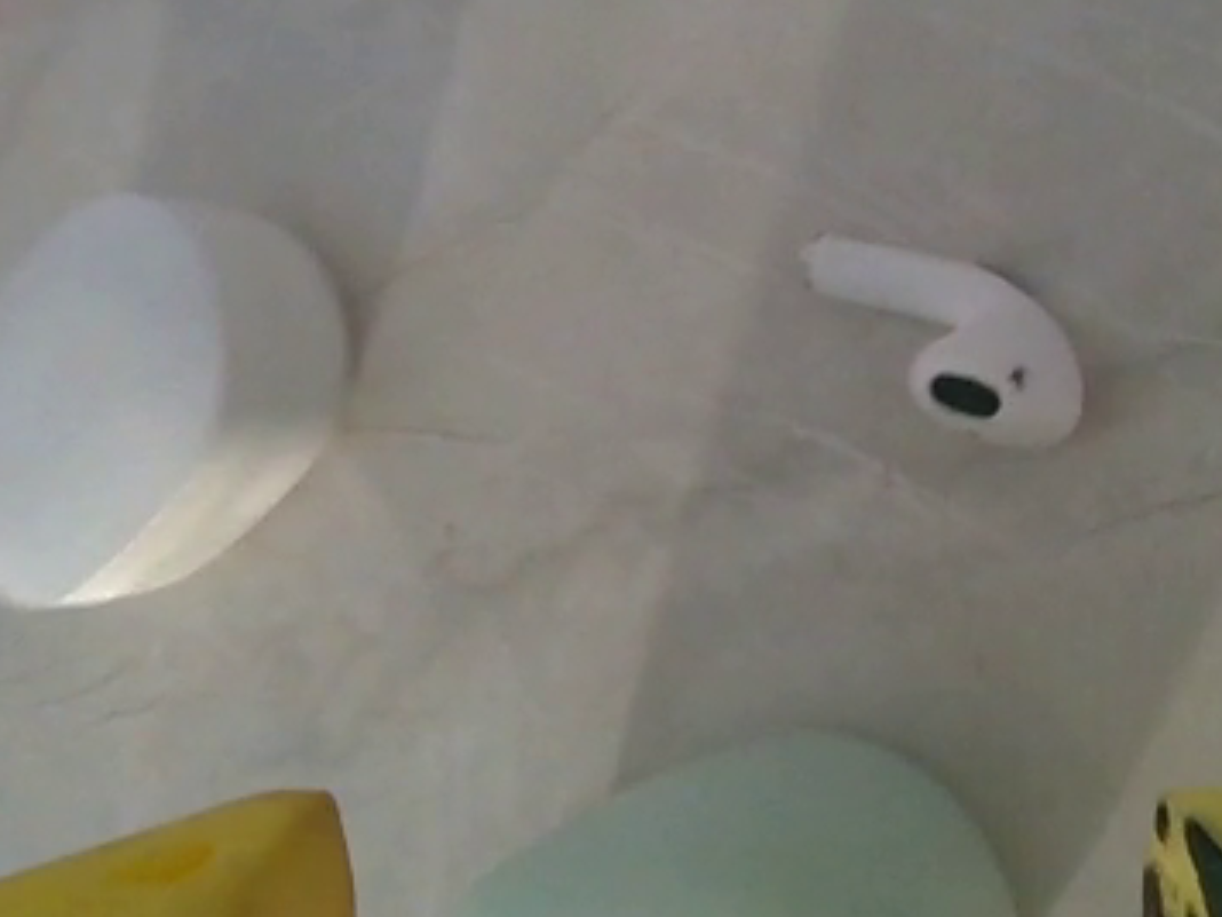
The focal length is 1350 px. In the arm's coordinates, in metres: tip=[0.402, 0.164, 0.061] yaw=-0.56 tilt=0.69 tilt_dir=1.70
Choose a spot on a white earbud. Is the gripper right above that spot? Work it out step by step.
White earbud: pixel (1000, 379)
Where the gripper would land: (966, 724)
Error right in the picture ≈ 0.009 m
Error up in the picture ≈ 0.034 m
Picture right, in the arm's axes = (cos(yaw), sin(yaw)) = (cos(-0.56), sin(-0.56)) = (0.847, -0.531)
Picture up, in the arm's axes = (-sin(yaw), cos(yaw)) = (0.531, 0.847)
Move = error right × picture right + error up × picture up = 0.009 × (0.847, -0.531) + 0.034 × (0.531, 0.847) = (0.026, 0.024) m
New position = tip + move = (0.402, 0.164) + (0.026, 0.024) = (0.428, 0.188) m
Distance to move = √(0.026² + 0.024²) = 0.035 m
Lined up (within 0.02 m)? 0.035 ≥ 0.02, so no
